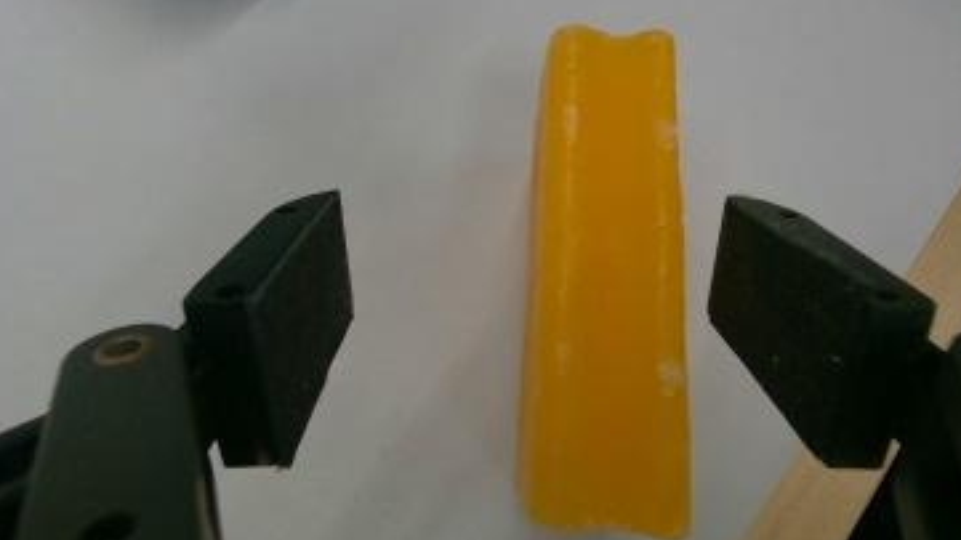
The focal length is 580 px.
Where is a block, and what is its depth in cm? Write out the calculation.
Pixel: (608, 288)
Edge pixels: (604, 33), (604, 528)
Apparent size = 528 - 33 = 495 px
Actual size ≈ 10.8 cm
Distance from the camera = focal length · actual size / apparent size = 580 · 10.8 / 495 = 12.7 cm
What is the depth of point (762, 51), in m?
0.213
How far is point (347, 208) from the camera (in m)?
0.190
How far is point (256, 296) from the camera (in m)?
0.073
